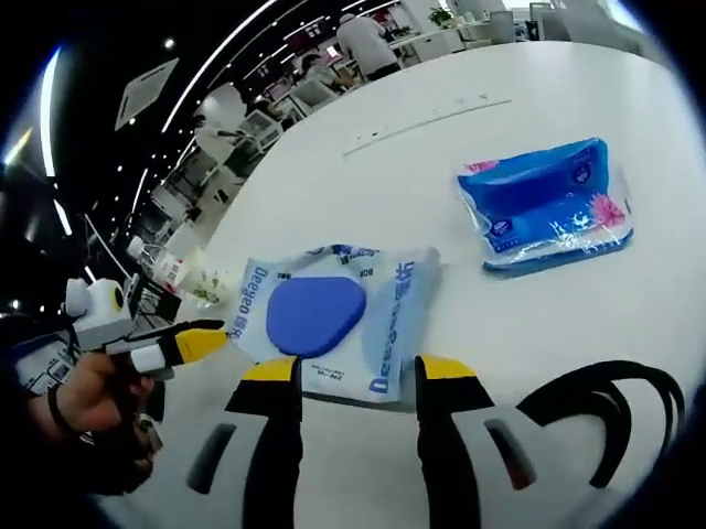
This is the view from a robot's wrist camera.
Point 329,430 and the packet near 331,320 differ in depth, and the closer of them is point 329,430.
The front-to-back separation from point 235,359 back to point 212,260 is 23cm.
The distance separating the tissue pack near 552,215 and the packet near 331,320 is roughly 18cm.
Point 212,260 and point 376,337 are 46cm apart.
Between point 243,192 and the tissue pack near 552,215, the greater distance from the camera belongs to point 243,192.
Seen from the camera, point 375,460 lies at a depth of 10cm.
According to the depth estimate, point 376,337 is 15cm from the camera.
